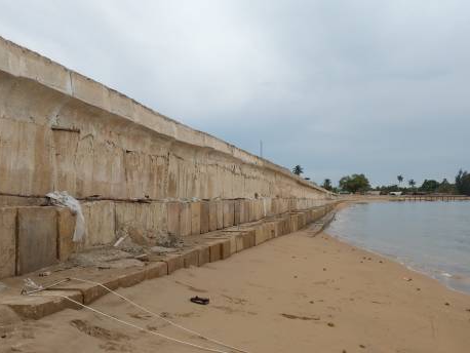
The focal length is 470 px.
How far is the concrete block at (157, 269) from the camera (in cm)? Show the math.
Opposite edges: (145, 269), (167, 269)
True size ≈ 24.0 cm
Size in the image = 167 − 145 = 22 px
Distance = focal length × true size ÷ size in the image = 470 × 24.0 ÷ 22 = 512.7 cm
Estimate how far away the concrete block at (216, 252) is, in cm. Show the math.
Opposite edges: (215, 242), (215, 261)
True size ≈ 29.8 cm
Size in the image = 261 − 242 = 19 px
Distance = focal length × true size ÷ size in the image = 470 × 29.8 ÷ 19 = 737.2 cm
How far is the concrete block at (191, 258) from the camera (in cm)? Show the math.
Opposite edges: (191, 249), (191, 266)
True size ≈ 22.3 cm
Size in the image = 266 − 249 = 17 px
Distance = focal length × true size ÷ size in the image = 470 × 22.3 ÷ 17 = 616.5 cm
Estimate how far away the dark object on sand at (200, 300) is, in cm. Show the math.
Opposite edges: (189, 298), (209, 302)
True size ≈ 20.4 cm
Size in the image = √((209 − 189)² + (302 − 298)²) = 20 px
Distance = focal length × true size ÷ size in the image = 470 × 20.4 ÷ 20 = 479.4 cm
